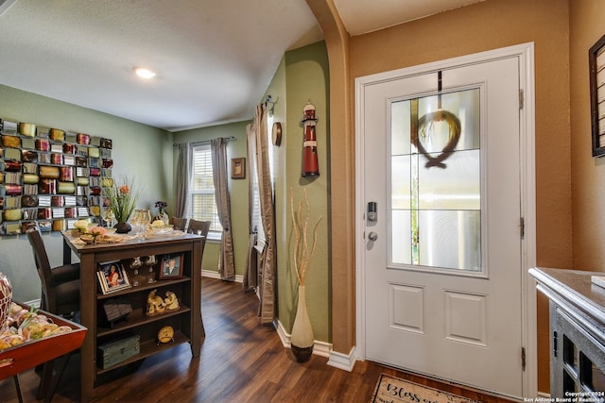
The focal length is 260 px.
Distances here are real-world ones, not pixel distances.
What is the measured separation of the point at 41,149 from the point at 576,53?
183 inches

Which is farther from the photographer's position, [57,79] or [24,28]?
[57,79]

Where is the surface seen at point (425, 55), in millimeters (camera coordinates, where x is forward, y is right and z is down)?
(1711, 815, -968)

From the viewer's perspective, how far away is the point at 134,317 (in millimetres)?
1769

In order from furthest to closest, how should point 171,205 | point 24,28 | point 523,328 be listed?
point 171,205 → point 24,28 → point 523,328

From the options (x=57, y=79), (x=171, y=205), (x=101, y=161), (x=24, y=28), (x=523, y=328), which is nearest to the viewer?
(x=523, y=328)

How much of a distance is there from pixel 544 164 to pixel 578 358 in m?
1.13

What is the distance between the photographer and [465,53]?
1.62 metres

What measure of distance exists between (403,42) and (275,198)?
159cm

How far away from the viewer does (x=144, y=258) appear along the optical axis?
178 cm

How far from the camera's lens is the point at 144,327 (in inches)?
72.9

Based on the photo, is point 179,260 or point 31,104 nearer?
point 179,260

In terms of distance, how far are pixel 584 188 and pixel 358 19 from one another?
1.62 meters

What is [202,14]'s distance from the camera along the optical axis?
1.72 meters

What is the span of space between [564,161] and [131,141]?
474 centimetres

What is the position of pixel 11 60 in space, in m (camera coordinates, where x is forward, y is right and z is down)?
(2.24, -2.51, -1.22)

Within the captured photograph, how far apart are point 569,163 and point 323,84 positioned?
1.57 metres

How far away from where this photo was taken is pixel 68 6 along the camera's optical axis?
1.65 metres

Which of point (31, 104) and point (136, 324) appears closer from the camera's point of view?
point (136, 324)

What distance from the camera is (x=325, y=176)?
1.96 m

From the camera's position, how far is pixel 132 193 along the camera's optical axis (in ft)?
12.7

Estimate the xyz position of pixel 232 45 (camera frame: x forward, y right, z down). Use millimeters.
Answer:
(2070, -563, -1247)

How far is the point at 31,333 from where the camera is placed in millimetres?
899
